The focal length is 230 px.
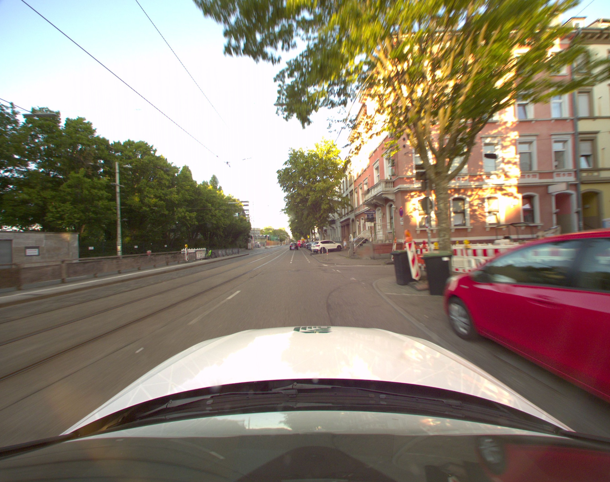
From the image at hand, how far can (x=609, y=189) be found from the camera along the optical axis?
16.6 metres

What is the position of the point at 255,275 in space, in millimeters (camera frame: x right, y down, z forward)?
(-2622, 1710, 11178)

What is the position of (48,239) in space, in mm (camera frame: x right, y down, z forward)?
(-22219, 26, 19426)

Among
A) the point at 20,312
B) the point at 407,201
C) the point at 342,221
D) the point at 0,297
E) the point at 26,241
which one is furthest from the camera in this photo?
the point at 342,221

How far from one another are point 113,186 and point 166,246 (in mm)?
10187

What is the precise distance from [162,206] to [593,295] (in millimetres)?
32610

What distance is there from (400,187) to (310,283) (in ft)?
37.7

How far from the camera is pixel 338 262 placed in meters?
15.1

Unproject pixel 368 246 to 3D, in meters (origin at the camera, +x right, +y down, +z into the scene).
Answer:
(4.56, 0.52, 17.53)

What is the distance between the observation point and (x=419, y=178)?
7.69 metres

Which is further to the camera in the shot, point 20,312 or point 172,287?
point 172,287

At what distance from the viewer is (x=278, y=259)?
2109cm

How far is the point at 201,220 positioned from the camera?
128 feet

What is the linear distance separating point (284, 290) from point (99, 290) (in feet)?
23.9

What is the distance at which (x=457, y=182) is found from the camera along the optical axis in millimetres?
16333

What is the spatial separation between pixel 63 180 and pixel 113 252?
322 inches

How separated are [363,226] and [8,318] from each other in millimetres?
27879

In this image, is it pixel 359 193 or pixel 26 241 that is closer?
pixel 26 241

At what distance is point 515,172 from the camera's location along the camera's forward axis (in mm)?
16452

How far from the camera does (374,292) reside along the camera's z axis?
6.59 metres

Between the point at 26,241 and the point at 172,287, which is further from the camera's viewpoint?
the point at 26,241

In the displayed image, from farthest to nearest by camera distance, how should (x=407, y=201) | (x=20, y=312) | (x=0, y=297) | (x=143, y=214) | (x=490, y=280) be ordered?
(x=143, y=214)
(x=407, y=201)
(x=0, y=297)
(x=20, y=312)
(x=490, y=280)

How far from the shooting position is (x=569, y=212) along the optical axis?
16.9m
